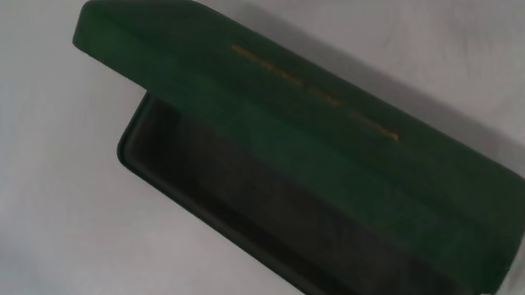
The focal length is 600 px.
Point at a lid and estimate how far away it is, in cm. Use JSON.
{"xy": [453, 208], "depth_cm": 16.9}
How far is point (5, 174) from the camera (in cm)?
30.9
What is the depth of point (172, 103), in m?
0.195
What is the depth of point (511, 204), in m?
0.186
